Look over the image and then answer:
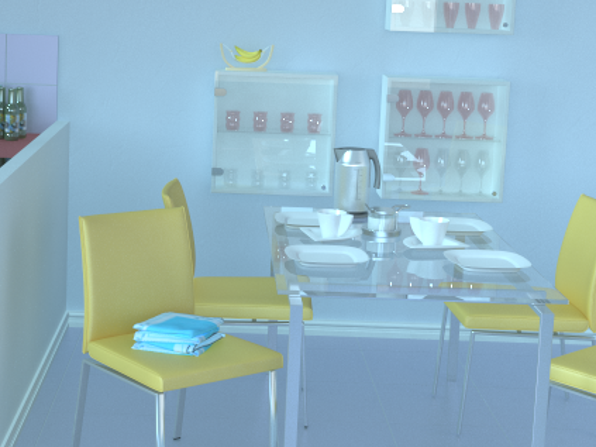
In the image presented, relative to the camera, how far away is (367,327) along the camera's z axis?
490cm

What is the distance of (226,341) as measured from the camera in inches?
134

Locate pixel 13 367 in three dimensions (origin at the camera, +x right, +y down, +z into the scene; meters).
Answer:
(-0.82, 0.41, 3.59)

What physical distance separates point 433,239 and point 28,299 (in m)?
1.25

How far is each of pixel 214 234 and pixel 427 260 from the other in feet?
4.67

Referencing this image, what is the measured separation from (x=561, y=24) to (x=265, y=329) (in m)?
1.62

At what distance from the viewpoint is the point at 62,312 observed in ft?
15.5

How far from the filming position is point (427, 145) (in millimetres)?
4623

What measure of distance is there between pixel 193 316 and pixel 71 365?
3.60 feet

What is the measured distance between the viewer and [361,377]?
441 cm

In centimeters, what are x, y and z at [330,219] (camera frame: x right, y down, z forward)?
(9, -1, 372)

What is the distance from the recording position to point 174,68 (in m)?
4.67

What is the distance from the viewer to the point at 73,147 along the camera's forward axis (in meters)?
4.71

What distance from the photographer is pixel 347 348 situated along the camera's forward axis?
4.73 meters

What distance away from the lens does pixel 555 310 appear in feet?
12.9

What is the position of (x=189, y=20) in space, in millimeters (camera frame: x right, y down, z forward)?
(-407, -761, 4639)

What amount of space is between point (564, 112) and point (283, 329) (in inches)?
53.4

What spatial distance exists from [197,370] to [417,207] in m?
1.87
